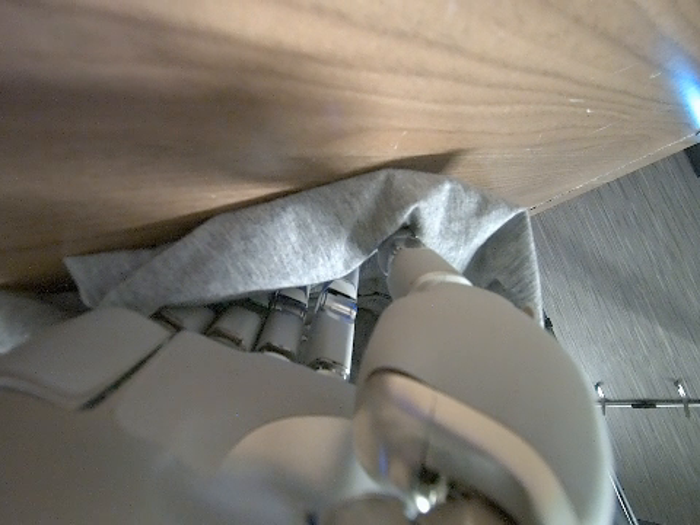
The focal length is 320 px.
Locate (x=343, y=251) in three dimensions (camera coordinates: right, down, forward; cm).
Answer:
(-0.3, -0.3, 10.9)

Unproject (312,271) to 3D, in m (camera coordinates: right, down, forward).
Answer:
(-0.013, 0.003, 0.104)

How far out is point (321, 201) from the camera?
10.6 cm

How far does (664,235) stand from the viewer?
162.4cm

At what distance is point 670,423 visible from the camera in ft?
5.350

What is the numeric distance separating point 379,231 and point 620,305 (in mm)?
2071

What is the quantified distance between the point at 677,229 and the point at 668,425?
2.596ft

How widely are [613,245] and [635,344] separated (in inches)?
17.21

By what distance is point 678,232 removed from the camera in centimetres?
159.5

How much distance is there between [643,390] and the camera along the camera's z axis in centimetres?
168.8

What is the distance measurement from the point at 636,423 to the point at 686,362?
0.325 m

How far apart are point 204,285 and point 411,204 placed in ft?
0.234

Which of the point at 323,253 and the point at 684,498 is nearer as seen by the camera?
the point at 323,253

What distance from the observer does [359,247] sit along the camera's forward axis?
0.367ft

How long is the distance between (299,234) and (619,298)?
2093mm

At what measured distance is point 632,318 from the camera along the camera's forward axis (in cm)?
172.4

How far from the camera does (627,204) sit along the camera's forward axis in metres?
1.691

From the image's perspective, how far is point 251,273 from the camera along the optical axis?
9.5cm

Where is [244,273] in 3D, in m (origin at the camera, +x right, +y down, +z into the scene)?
(-0.032, 0.003, 0.094)
